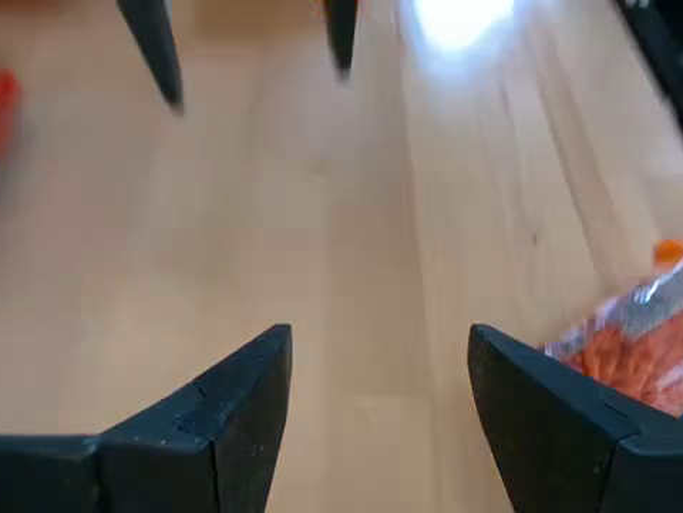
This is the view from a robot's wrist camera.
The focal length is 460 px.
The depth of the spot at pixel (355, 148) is 27.7 cm.
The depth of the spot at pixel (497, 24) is 35.8 cm.
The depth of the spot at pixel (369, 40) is 33.1 cm.
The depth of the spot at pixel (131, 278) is 21.9 cm.
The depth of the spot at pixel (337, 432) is 19.7 cm.
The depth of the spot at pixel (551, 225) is 26.6 cm.
